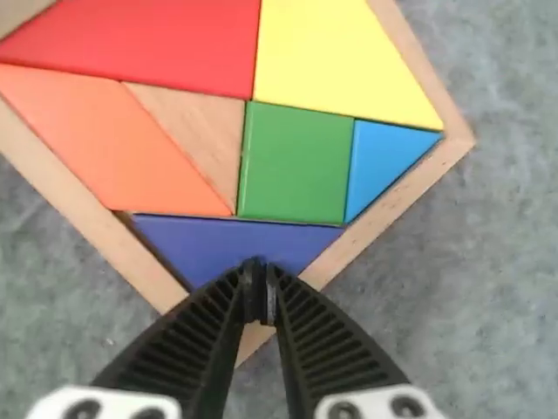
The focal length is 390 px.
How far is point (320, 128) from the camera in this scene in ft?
0.410

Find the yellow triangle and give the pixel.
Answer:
(336,62)

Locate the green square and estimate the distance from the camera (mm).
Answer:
(296, 161), 123 mm

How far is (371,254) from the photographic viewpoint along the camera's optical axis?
0.472 feet

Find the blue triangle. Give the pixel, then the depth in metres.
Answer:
(384, 161), 0.132 metres

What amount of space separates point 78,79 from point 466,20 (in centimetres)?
13.4

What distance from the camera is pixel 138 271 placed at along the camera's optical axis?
113 millimetres

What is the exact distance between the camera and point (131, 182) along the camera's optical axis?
0.111 m

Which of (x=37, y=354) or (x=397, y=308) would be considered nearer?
(x=37, y=354)

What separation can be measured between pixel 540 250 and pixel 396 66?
10.0 centimetres

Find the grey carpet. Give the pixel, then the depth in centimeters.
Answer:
[488, 287], 15.8 centimeters

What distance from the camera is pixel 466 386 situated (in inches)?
6.28

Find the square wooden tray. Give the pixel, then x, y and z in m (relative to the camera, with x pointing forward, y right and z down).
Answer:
(408,183), at (0.137, 0.046, -0.007)

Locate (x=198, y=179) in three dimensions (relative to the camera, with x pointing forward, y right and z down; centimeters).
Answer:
(11.5, -2.2, -0.7)

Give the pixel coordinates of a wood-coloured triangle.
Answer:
(196, 131)

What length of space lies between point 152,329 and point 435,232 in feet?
0.353

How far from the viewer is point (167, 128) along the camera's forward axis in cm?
11.3

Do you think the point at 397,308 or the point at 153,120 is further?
the point at 397,308

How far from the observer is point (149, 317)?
0.121 meters

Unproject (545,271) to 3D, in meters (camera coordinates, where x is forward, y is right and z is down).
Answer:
(0.166, 0.113, 0.028)

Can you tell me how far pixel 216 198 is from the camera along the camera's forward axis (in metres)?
0.117

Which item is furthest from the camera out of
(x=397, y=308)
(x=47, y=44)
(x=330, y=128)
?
(x=397, y=308)
